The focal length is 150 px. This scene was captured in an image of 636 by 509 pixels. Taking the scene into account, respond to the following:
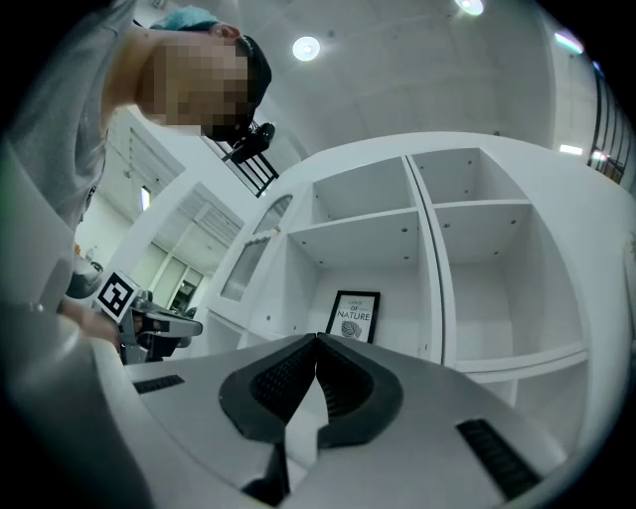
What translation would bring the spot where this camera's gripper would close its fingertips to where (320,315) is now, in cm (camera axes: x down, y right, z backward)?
(15.4, 0.9, -45.2)

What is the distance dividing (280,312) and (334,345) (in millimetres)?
431

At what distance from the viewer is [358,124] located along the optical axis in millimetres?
1976

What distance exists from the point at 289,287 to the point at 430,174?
2.057 feet

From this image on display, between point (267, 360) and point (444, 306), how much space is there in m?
0.265

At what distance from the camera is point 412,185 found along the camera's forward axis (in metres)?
0.354

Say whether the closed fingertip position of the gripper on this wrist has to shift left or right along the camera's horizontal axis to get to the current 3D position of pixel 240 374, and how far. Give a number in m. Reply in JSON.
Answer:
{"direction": "left", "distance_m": 0.029}

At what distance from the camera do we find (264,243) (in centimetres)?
55.7

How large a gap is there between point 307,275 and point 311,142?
2.864 m

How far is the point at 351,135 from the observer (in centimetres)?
216.6

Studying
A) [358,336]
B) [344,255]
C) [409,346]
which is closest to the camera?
[409,346]

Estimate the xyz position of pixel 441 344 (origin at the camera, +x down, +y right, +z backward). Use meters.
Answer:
(0.127, 0.186, -0.176)

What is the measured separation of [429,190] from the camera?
43.5cm

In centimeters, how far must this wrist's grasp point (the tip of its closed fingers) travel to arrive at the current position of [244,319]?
35.1

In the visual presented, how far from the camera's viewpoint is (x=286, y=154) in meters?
2.524

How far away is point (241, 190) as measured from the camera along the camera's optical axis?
1541 mm

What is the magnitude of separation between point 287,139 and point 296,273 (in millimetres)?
2886

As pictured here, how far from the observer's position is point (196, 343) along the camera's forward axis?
43.5 cm

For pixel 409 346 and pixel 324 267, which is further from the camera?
pixel 324 267

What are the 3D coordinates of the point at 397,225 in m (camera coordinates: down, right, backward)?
(-0.095, 0.201, -0.363)

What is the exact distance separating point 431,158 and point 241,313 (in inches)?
30.21

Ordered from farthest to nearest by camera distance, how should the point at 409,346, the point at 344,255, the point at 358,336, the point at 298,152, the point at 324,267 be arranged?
the point at 298,152 > the point at 324,267 > the point at 344,255 > the point at 358,336 > the point at 409,346

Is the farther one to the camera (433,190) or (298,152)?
(298,152)

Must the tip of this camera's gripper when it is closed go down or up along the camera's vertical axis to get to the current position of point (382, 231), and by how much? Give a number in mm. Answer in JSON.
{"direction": "up", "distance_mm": 137}

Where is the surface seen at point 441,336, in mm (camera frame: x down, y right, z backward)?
(116, 188, -182)

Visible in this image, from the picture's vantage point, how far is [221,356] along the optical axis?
0.065 meters
